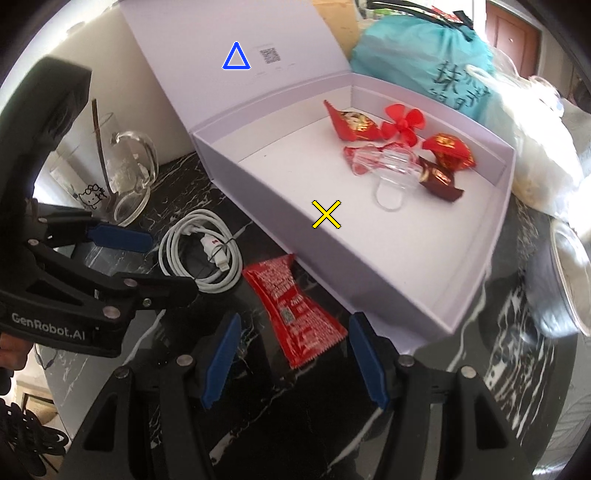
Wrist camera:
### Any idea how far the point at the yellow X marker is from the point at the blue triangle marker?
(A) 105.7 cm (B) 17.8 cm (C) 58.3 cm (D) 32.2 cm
(B)

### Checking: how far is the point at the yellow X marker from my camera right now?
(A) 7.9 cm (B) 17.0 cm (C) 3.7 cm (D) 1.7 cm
(B)

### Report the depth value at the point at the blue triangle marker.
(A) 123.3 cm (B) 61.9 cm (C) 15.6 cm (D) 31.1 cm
(C)

